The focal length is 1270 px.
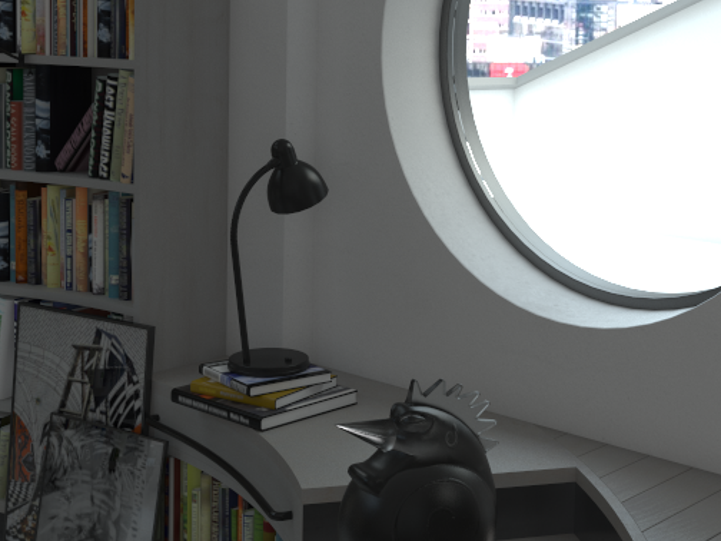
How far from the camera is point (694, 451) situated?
3210 millimetres

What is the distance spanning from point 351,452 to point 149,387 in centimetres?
91

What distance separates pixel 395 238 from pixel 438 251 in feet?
0.57

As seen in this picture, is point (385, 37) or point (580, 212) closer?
point (385, 37)

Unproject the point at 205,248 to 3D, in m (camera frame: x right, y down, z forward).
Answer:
(-0.49, -0.08, 4.16)

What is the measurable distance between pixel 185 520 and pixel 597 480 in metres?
1.43

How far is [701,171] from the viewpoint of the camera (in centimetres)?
2268

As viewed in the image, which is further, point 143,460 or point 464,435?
point 143,460

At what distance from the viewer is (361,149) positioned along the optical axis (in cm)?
392

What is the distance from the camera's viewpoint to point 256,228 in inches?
162

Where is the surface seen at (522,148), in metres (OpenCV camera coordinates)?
(3.06, -2.31, 23.77)

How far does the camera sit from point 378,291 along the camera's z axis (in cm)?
394

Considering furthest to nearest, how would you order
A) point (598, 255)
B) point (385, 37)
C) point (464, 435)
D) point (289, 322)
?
point (598, 255) → point (289, 322) → point (385, 37) → point (464, 435)

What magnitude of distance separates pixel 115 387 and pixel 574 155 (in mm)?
20152

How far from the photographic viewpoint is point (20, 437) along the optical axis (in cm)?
431

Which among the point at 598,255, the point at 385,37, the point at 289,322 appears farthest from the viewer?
the point at 598,255

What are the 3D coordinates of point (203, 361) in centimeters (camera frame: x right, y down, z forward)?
(-50, 29, 422)

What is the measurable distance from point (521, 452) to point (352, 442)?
445 mm

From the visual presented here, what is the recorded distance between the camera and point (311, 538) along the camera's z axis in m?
3.12

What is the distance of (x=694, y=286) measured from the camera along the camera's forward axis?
71.1ft

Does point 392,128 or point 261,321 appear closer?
point 392,128

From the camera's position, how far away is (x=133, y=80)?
12.8 ft

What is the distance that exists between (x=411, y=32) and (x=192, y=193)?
2.83 ft
